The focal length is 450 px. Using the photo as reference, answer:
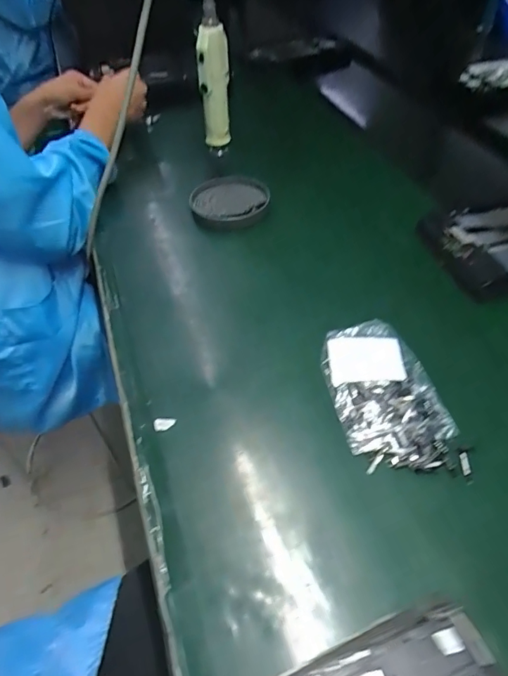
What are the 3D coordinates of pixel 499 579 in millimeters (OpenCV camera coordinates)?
(182, 179, 336)

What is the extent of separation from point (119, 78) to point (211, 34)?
27.5 centimetres

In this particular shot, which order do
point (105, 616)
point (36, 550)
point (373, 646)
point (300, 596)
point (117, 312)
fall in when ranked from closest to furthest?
point (373, 646), point (300, 596), point (105, 616), point (117, 312), point (36, 550)

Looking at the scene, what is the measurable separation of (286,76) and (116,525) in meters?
1.20

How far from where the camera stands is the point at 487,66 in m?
1.02

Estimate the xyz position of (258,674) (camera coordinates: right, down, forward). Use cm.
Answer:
(0.3, 22.0, 29.7)

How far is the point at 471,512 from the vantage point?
1.201ft

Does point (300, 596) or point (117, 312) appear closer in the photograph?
point (300, 596)

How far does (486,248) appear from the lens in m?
0.57

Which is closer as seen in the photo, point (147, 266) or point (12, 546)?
point (147, 266)

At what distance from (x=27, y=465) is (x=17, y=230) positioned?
2.672ft

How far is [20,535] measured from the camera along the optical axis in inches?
43.85

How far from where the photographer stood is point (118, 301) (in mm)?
556

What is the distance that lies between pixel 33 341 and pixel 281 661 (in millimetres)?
560

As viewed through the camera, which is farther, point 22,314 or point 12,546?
point 12,546

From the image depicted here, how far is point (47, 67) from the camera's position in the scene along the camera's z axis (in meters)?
1.66

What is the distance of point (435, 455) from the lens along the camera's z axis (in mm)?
395

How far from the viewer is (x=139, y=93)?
2.446 feet

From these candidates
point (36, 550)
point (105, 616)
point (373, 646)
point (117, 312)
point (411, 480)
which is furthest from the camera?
point (36, 550)

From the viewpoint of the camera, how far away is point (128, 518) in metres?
1.10

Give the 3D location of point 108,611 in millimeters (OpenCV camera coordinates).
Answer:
(-151, 283, 471)

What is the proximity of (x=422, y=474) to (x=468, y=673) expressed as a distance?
14.2 centimetres

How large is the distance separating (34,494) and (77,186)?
0.87 metres
